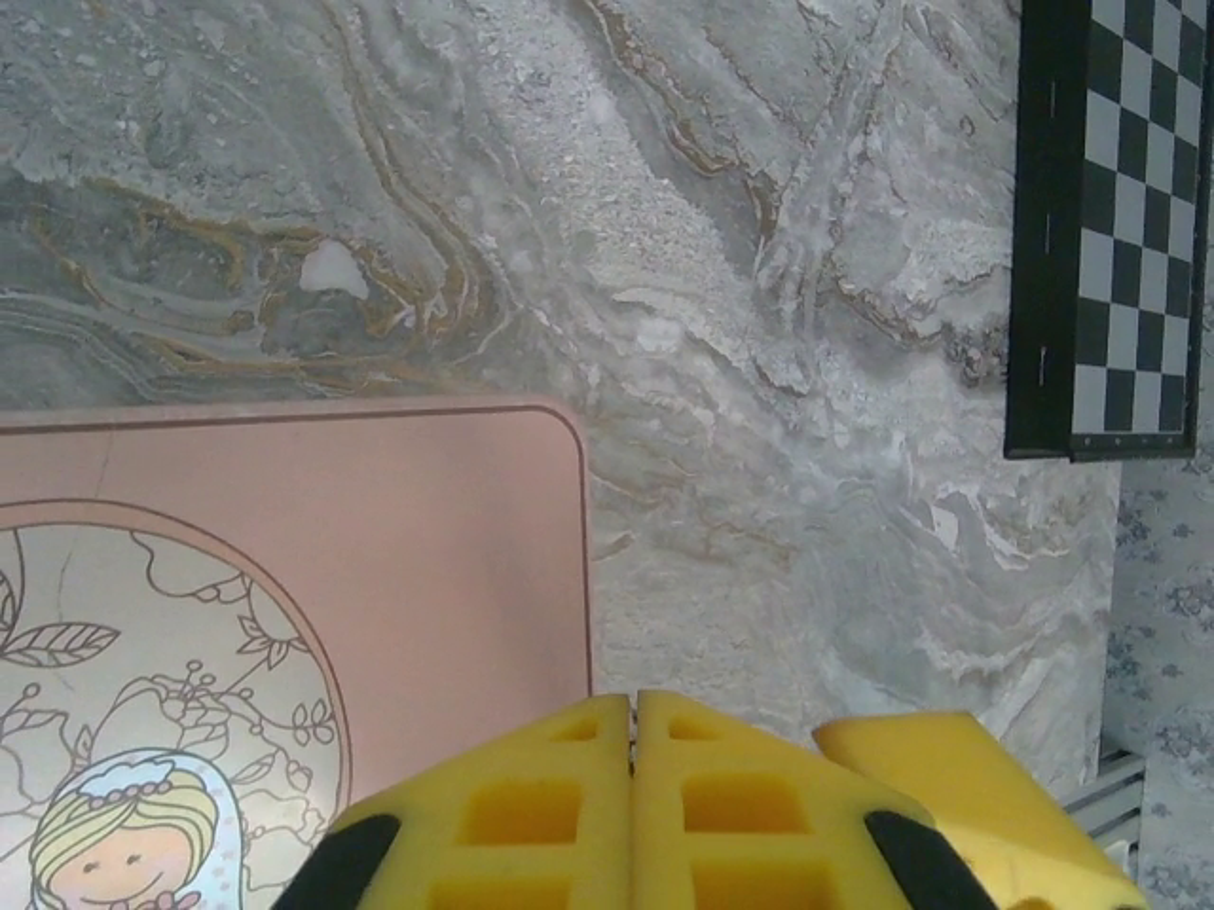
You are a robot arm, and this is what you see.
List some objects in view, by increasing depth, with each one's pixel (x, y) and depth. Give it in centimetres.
1. yellow block: [1025, 850], 8.9 cm
2. pink placemat: [226, 630], 15.3 cm
3. black white checkerboard: [1114, 152], 44.7 cm

